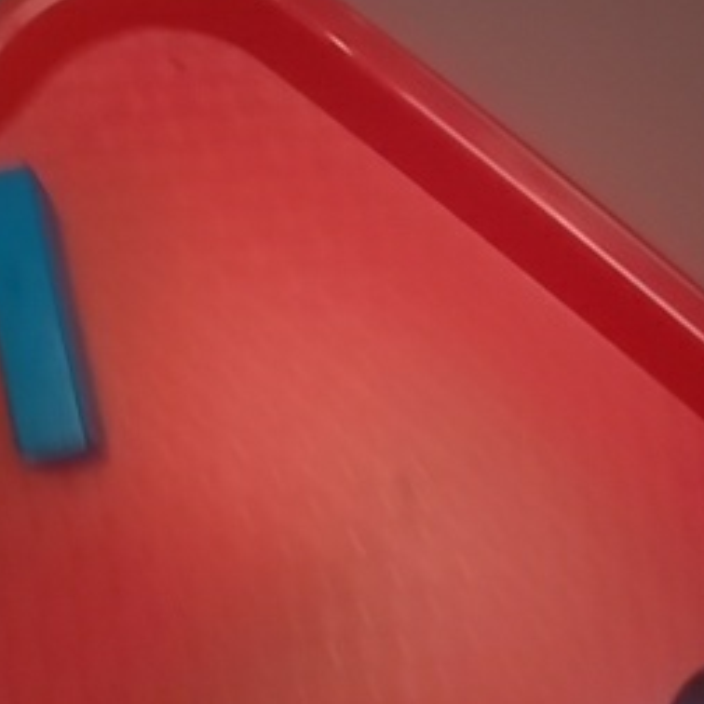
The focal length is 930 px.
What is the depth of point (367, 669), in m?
0.241
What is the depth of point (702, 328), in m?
0.248
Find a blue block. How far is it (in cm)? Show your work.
Location: (9, 208)
Edges: (1, 172), (63, 459)
Size in the image = sqrt((63 - 1)**2 + (459 - 172)**2) = 294 px
Actual size ~ 7.5 cm
Distance = focal length * actual size / size in the image = 930 * 7.5 / 294 = 23.7 cm
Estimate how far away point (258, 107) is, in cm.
25.0
